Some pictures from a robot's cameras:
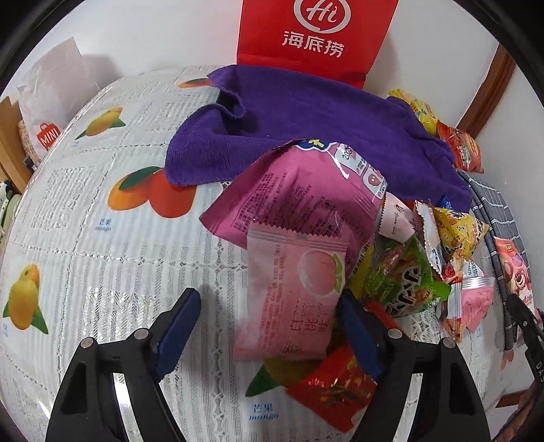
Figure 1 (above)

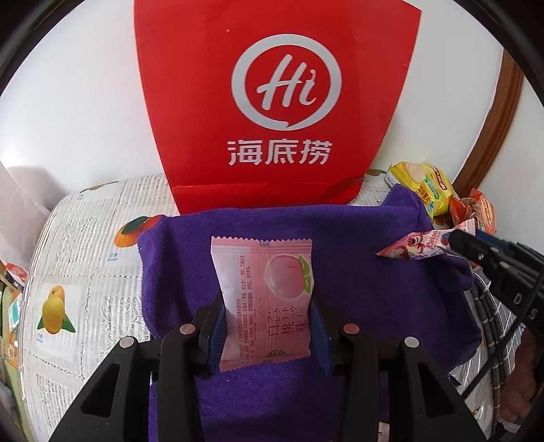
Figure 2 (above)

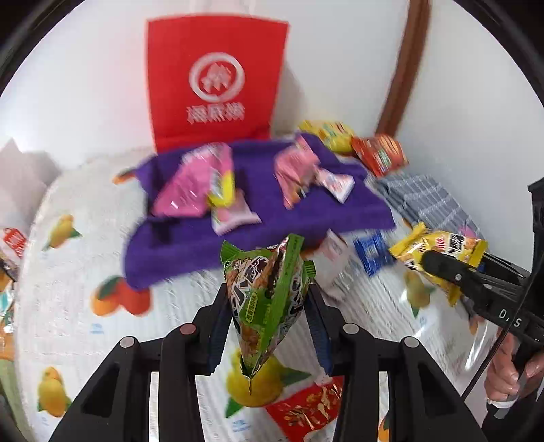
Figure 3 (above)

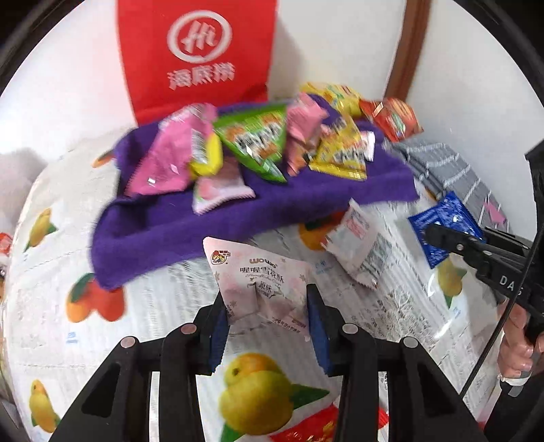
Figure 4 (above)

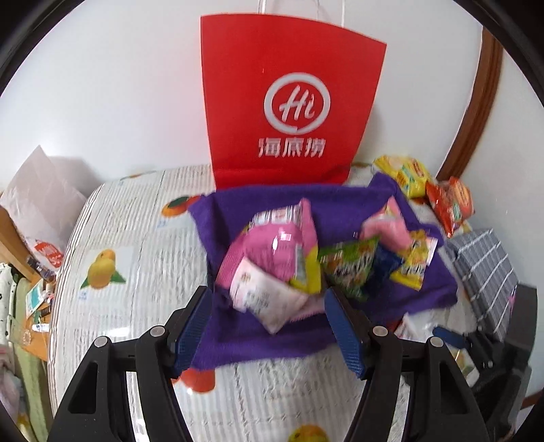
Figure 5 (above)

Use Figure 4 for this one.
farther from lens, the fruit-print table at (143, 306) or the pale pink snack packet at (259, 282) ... The fruit-print table
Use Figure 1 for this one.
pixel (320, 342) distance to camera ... 10 centimeters
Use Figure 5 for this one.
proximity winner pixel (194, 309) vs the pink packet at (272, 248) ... Pixel (194, 309)
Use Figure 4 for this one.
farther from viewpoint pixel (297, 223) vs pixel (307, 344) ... Pixel (297, 223)
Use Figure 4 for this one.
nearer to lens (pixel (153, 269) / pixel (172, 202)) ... Pixel (153, 269)
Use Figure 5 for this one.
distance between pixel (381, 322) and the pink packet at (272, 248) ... 14 centimeters
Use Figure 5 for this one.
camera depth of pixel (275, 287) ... 20 centimeters
